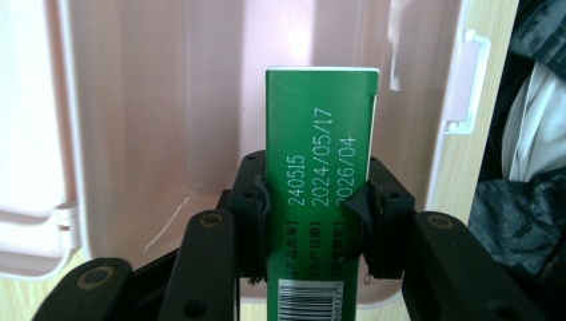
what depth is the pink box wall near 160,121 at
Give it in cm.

21.7 cm.

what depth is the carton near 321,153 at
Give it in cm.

8.4 cm.

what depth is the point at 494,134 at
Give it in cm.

31.8 cm.

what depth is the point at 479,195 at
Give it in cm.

30.7 cm.

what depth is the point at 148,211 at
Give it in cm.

19.5 cm.

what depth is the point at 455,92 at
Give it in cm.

11.9 cm.

